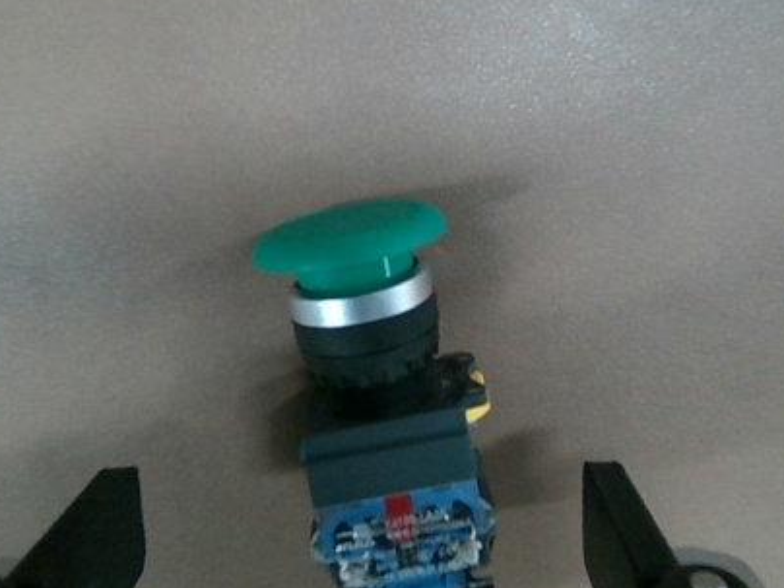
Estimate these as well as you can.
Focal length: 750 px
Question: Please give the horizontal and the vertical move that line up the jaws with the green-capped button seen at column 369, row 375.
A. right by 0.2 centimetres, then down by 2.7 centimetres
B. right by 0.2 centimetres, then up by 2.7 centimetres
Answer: B. right by 0.2 centimetres, then up by 2.7 centimetres

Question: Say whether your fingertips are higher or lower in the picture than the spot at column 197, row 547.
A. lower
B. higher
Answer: B. higher

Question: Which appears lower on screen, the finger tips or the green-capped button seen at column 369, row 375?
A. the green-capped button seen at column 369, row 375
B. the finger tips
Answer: B. the finger tips

